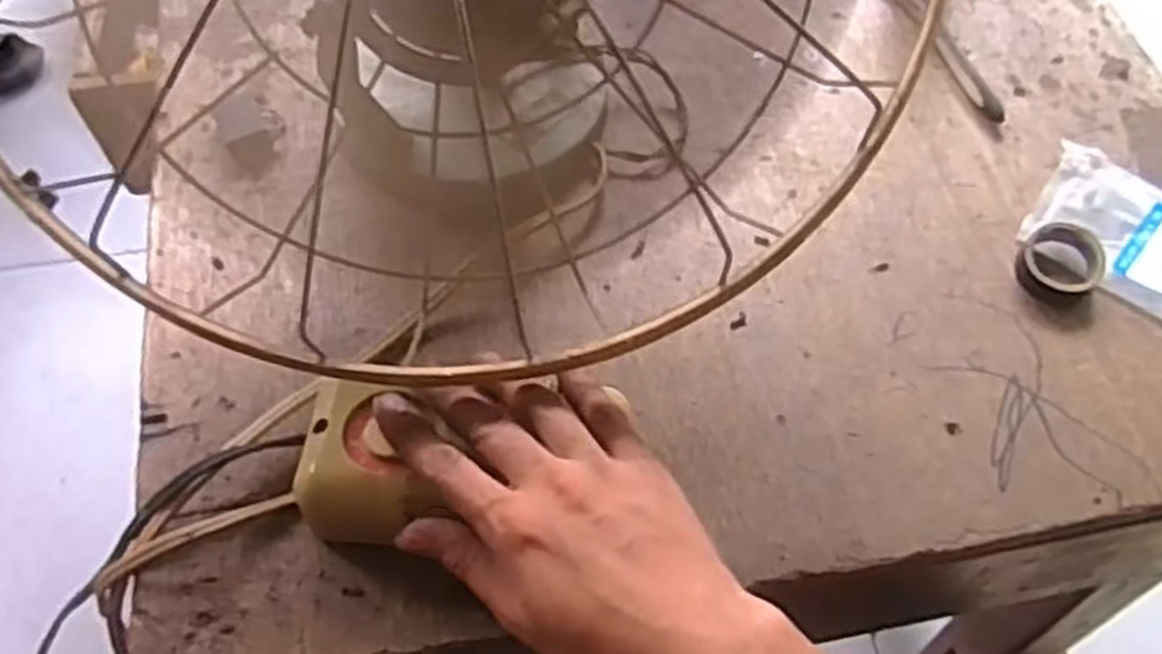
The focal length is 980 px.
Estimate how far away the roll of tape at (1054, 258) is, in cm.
54.4
